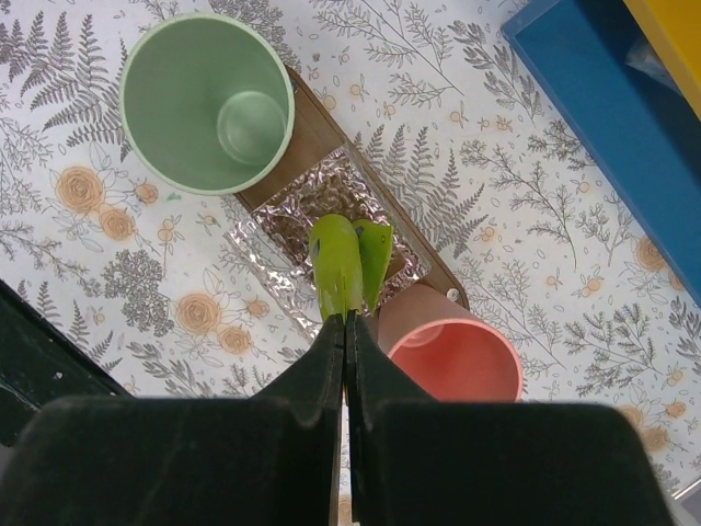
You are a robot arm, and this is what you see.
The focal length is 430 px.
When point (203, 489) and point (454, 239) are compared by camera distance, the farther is point (454, 239).
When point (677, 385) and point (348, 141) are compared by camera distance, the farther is point (677, 385).
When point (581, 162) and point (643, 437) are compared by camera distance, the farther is point (643, 437).
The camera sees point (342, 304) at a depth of 15 cm.
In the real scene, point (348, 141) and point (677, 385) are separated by 41 cm, point to point.
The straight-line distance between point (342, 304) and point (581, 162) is 33 cm.
